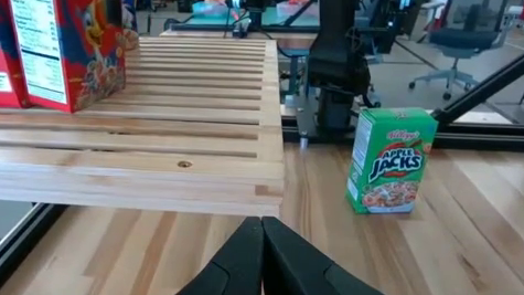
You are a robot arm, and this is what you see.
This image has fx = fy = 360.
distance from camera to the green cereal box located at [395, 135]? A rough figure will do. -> 15 inches.
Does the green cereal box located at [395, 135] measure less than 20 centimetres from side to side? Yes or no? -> Yes.
